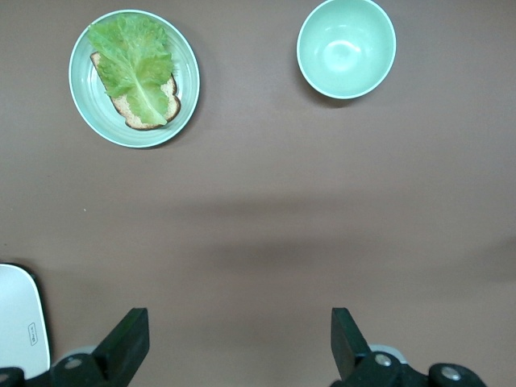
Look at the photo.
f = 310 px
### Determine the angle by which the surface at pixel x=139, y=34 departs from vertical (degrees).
about 78°

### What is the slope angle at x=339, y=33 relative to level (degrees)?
about 22°

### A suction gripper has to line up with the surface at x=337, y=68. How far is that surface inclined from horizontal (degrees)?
about 4°

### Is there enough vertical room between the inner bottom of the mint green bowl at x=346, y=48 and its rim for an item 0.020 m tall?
yep

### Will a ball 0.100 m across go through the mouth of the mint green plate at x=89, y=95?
yep

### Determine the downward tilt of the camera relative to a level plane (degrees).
about 80°

